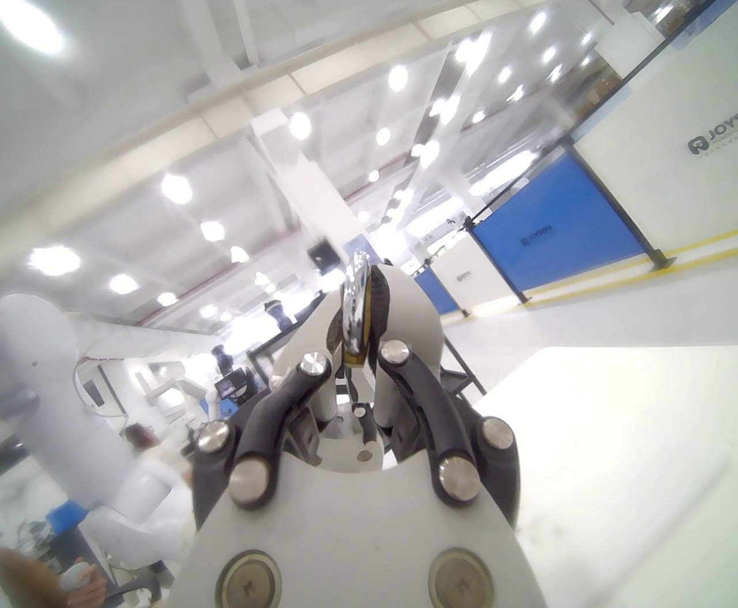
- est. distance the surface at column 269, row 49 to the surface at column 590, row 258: 406 cm
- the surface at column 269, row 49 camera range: 311 cm
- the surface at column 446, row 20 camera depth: 362 cm
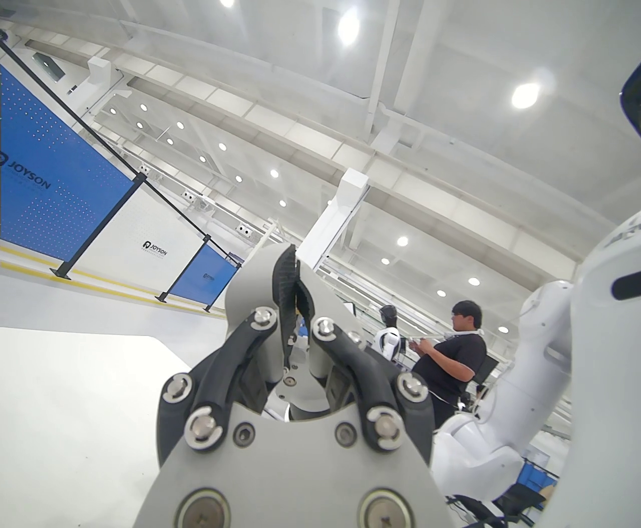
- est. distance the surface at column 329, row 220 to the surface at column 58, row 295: 324 cm
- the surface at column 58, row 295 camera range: 166 cm
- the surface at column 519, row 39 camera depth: 183 cm
